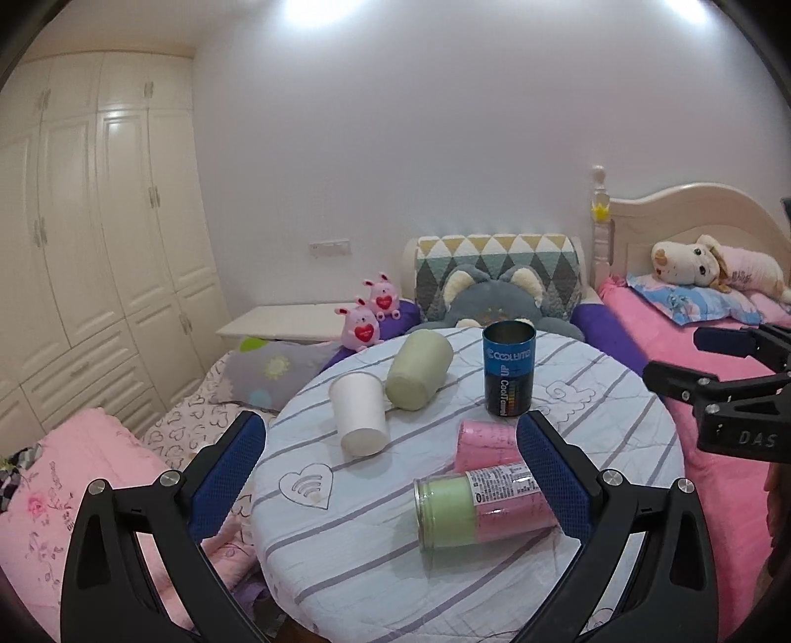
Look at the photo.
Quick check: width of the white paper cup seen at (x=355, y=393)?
5.8 centimetres.
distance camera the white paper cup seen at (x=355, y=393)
35.2 centimetres.
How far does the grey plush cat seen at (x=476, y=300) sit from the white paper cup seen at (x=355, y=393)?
76.9 centimetres.
